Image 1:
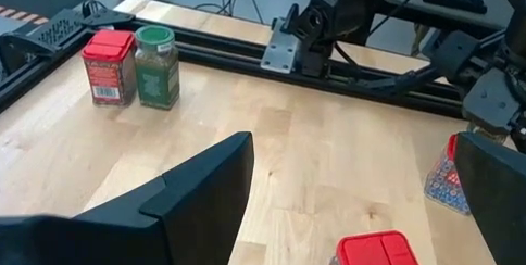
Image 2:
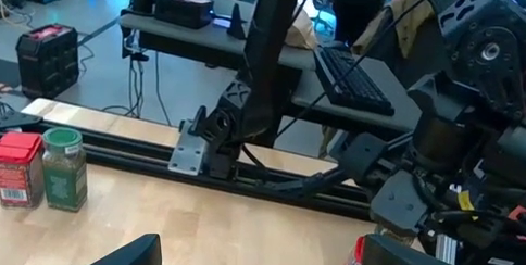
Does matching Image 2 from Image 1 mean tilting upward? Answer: yes
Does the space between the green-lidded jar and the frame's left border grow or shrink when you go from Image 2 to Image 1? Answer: grow
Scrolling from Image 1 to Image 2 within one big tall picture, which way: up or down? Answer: up
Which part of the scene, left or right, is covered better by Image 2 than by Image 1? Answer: right
